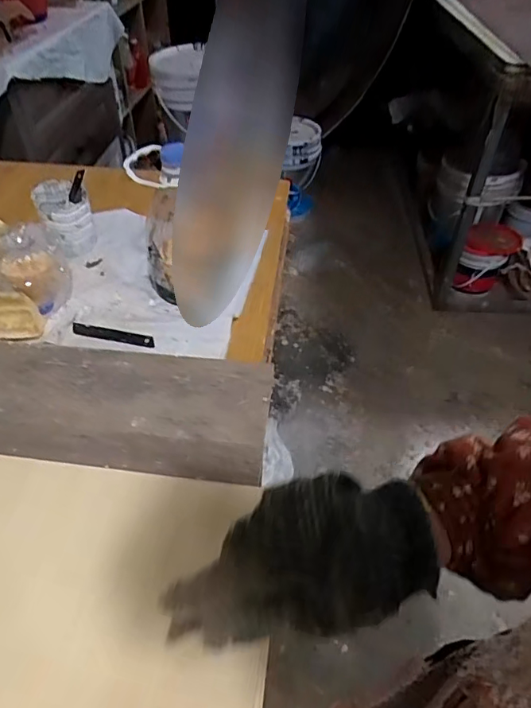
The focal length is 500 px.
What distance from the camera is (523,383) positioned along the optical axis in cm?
152.4

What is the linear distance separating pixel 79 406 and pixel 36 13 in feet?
4.131

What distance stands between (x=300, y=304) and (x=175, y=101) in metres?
0.768

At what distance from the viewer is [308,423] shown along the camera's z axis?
147.2 centimetres

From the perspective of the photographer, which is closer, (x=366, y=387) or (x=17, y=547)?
(x=17, y=547)

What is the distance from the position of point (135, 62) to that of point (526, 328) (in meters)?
1.876

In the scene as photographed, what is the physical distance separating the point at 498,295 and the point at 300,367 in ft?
2.580

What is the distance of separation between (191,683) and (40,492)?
173mm

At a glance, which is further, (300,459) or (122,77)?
(122,77)

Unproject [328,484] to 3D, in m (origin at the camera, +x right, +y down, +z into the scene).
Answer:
(0.036, 0.074, 0.283)

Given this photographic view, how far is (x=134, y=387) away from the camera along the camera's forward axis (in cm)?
48.7

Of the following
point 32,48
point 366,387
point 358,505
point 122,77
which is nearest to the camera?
point 358,505

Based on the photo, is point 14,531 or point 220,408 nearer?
point 14,531

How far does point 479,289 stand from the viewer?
182.1 centimetres

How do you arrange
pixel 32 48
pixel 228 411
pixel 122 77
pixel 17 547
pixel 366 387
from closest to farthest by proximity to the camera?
pixel 17 547 → pixel 228 411 → pixel 32 48 → pixel 366 387 → pixel 122 77

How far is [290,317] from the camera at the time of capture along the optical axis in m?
1.792

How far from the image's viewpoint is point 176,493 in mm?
369

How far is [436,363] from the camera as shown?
5.604ft

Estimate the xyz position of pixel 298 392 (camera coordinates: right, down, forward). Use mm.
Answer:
(104, 121, 1565)

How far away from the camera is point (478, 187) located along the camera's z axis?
5.036ft

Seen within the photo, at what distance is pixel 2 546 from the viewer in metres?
0.350

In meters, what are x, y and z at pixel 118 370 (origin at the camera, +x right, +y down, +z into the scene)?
(-0.148, 0.016, 0.500)

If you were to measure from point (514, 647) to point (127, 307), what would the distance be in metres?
0.481
